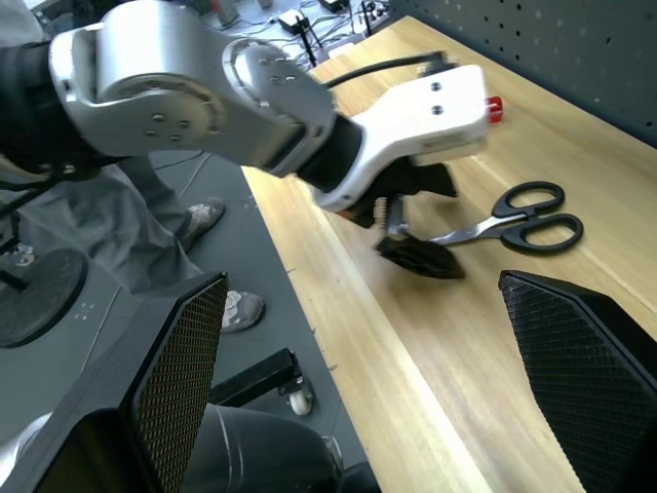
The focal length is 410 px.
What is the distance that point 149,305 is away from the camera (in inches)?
3.09

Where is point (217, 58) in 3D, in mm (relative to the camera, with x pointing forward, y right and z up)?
(188, -49, 87)

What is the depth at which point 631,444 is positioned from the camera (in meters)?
0.062

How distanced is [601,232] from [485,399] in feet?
0.460

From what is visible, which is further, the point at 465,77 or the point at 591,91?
the point at 591,91

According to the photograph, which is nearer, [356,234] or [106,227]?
[356,234]

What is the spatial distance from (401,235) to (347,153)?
0.063 metres

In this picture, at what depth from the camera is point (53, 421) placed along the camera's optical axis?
0.185 ft

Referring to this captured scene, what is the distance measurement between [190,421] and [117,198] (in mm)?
1088

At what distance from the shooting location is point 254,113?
0.194 meters

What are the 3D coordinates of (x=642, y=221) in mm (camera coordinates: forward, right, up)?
(267, 211, 16)

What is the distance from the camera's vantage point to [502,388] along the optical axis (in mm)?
240

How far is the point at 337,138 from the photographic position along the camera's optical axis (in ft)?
0.780

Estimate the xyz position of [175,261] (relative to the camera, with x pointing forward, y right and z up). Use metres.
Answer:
(1.181, -0.428, -0.045)

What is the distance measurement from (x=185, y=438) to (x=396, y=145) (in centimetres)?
19.2

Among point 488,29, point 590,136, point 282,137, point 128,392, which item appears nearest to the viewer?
point 128,392

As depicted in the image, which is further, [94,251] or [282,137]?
[94,251]

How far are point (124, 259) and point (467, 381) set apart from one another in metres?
1.039

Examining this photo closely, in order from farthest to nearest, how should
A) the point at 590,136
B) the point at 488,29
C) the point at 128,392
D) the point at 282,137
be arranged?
the point at 488,29
the point at 590,136
the point at 282,137
the point at 128,392

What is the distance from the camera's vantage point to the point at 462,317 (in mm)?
274

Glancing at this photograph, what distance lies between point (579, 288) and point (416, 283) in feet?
0.731

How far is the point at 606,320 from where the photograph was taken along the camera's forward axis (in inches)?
2.75

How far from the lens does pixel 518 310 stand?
9.6 cm
